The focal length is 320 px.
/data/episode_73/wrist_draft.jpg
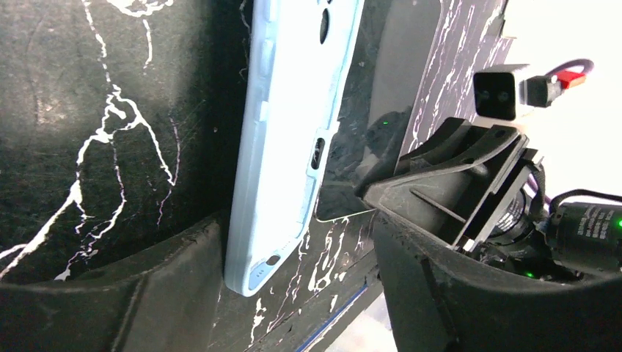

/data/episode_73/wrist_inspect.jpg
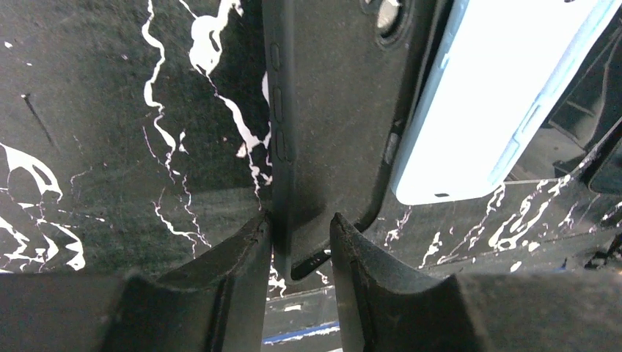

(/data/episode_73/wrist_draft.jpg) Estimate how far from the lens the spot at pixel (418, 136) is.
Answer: 34.0 centimetres
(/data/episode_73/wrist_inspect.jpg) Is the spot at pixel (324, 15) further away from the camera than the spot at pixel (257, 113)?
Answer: No
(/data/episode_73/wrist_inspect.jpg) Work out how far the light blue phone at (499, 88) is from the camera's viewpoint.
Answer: 15.8 centimetres
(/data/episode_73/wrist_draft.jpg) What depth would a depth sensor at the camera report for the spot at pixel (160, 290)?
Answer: 8.2 centimetres
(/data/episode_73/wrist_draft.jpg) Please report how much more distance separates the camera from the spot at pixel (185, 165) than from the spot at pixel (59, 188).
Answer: 3.1 centimetres
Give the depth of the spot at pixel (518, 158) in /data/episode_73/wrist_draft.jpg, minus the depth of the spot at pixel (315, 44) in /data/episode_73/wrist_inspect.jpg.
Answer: 11.3 centimetres
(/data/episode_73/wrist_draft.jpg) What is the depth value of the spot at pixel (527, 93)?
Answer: 24.6 centimetres
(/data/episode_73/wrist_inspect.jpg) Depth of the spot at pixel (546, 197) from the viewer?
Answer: 25.1 centimetres
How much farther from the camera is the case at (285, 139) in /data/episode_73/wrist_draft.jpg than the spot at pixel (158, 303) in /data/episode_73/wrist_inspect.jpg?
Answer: 9.0 centimetres
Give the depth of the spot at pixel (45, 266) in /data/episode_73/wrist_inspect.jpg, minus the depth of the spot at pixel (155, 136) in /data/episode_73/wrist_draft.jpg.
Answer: 5.4 centimetres
